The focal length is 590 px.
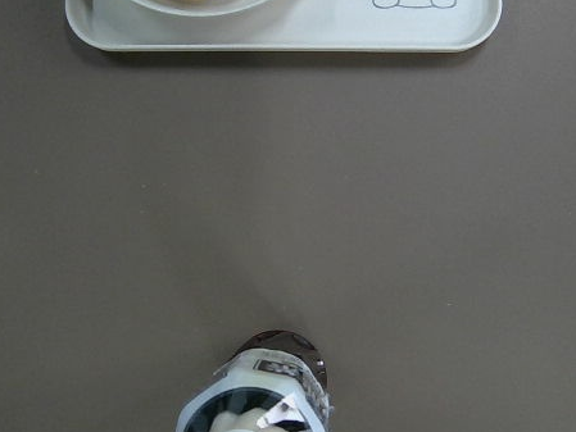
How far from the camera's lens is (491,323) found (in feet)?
1.297

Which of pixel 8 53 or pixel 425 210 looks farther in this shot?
pixel 8 53

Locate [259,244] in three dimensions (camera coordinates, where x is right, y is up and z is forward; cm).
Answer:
(-1.9, -1.9, 41.1)

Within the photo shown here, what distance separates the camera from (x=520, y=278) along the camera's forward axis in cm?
39.7

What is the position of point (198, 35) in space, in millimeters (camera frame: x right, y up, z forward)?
(-64, 130, 427)

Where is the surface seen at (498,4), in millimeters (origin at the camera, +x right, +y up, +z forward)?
(147, 148, 408)

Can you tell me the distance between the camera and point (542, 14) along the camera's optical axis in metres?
0.417

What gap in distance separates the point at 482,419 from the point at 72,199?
0.318m

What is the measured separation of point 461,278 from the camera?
0.400 meters

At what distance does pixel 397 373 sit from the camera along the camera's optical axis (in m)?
0.396

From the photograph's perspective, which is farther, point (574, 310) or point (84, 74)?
point (84, 74)

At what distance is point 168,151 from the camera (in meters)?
0.422

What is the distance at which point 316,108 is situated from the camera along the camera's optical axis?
0.419 m

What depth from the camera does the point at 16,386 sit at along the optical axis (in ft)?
1.345

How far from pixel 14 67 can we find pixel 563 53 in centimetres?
39.3

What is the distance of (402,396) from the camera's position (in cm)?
39.4

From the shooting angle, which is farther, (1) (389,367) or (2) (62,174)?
(2) (62,174)

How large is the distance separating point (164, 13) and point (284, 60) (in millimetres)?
93

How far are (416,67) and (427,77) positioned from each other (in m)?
0.011

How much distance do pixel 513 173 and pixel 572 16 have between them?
0.124 m

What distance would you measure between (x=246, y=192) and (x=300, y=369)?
0.172m
